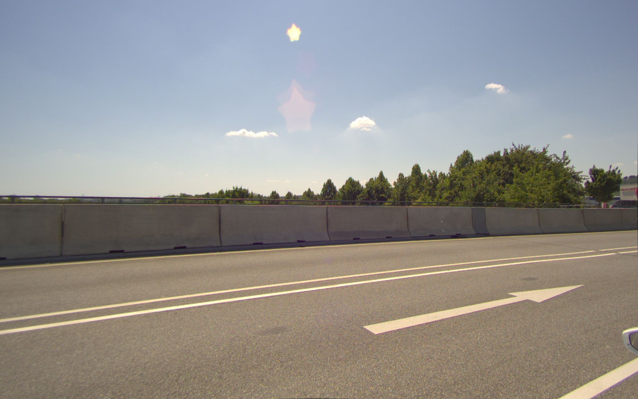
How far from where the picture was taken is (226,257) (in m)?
7.45

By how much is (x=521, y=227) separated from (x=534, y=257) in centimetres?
758

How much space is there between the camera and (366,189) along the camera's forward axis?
206 feet

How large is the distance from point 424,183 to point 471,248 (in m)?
38.3

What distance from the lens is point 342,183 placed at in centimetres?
7649

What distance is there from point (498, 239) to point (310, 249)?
7.35 metres

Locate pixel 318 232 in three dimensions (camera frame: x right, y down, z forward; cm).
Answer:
(-11, 96, 1072)

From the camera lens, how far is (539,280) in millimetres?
6176

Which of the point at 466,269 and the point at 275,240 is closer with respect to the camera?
the point at 466,269

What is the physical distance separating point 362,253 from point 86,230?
6662 millimetres

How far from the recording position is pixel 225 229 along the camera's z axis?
9.30 m

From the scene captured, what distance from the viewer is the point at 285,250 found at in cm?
879

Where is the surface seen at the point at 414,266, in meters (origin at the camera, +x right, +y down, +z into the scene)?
(2.03, 1.34, 7.10)

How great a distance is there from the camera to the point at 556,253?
30.4 feet

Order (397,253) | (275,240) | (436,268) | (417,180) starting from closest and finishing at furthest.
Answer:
(436,268) → (397,253) → (275,240) → (417,180)

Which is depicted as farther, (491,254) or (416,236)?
(416,236)

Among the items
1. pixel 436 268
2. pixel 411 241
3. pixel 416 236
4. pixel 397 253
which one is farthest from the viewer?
pixel 416 236

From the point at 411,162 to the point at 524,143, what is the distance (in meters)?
25.6

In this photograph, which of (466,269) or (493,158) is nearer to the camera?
(466,269)

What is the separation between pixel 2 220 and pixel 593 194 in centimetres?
8746

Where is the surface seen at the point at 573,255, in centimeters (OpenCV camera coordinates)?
(690, 141, 898)

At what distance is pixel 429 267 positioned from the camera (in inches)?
276

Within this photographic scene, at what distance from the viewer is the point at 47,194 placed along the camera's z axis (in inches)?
380
